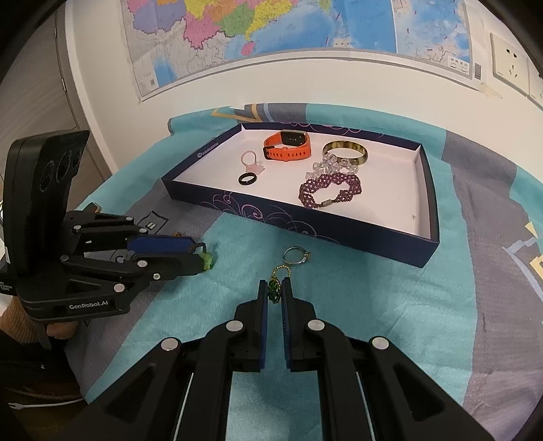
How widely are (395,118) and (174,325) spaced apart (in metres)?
0.399

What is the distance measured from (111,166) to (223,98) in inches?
45.63

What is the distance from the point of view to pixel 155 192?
0.894 ft

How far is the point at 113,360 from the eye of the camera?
11.2cm

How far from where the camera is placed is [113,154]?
972 millimetres

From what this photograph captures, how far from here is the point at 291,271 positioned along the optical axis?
0.153m

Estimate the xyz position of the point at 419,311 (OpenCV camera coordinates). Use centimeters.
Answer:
(10.1, 5.3, 11.0)

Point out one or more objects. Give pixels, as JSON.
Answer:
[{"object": "silver ring", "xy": [296, 254]}, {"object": "map", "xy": [271, 30]}, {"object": "pink ring", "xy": [251, 160]}, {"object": "purple beaded bracelet", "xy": [327, 189]}, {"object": "black ring", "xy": [247, 178]}, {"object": "clear beaded bracelet", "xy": [331, 166]}]

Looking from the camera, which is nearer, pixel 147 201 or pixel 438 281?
pixel 438 281

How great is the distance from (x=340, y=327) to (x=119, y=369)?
17.4cm

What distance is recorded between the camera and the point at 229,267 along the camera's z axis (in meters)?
0.165

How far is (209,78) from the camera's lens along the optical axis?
1.229ft

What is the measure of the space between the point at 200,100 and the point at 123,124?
602 mm

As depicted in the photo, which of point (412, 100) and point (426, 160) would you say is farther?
point (412, 100)

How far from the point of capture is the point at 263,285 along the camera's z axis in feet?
0.377

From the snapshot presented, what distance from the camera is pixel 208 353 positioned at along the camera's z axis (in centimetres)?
6.1

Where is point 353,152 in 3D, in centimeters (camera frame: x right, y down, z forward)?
(11.3, -11.5, 25.9)
